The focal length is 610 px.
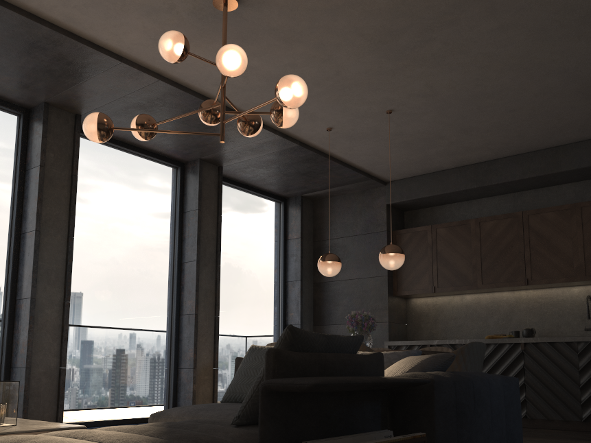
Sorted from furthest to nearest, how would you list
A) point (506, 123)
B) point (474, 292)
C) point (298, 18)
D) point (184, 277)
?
point (474, 292)
point (184, 277)
point (506, 123)
point (298, 18)

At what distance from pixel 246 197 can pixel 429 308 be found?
281 cm

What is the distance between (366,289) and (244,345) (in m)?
1.77

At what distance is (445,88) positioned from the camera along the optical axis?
547cm

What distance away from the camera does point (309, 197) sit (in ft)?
28.4

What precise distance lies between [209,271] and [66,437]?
4.93m

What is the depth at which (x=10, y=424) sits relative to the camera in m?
2.93

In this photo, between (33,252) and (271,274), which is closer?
(33,252)

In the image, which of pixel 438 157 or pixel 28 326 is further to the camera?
pixel 438 157

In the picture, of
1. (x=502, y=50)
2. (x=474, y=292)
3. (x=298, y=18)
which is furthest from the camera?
(x=474, y=292)

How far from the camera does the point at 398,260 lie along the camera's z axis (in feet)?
18.0

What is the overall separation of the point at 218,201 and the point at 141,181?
961 millimetres

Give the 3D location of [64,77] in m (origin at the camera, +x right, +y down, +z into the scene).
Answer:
(-1.93, -1.20, 5.18)

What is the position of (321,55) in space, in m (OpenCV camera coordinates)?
(0.21, -1.30, 4.93)

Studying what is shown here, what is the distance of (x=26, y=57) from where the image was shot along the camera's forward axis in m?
4.86

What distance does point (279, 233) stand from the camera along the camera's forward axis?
8526 millimetres

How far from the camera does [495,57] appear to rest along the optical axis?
16.3 ft

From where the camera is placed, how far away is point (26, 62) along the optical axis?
494 cm

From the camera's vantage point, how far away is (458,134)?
21.3ft

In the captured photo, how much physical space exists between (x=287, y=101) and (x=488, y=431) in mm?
2065

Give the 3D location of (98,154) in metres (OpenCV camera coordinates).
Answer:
(-2.04, -0.69, 6.36)

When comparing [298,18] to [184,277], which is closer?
[298,18]

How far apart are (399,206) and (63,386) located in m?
4.77
